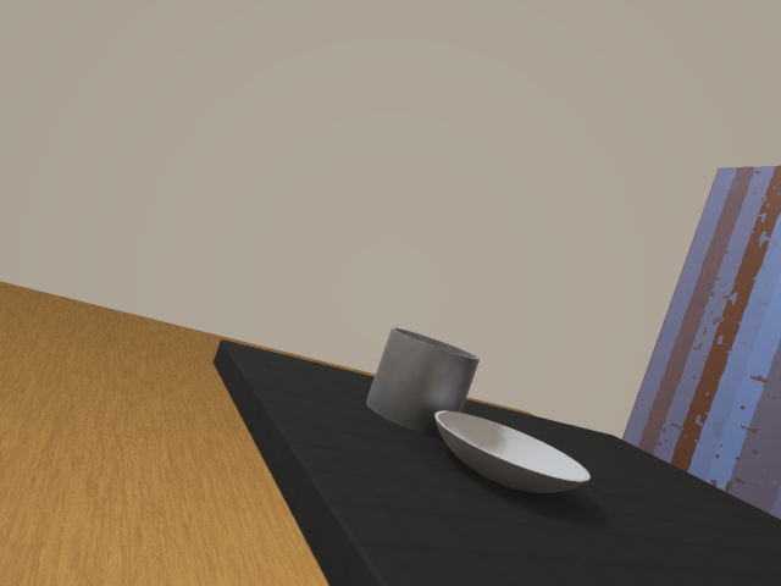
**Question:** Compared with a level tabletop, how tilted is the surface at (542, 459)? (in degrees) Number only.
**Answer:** 43

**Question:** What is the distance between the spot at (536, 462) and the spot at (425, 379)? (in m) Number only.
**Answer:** 0.121

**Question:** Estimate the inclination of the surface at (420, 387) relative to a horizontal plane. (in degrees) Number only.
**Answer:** 90

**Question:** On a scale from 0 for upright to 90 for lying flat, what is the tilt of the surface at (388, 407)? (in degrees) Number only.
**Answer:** 0

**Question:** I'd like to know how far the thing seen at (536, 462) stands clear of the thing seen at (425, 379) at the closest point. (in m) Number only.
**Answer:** 0.004

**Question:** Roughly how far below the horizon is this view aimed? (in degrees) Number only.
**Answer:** 1

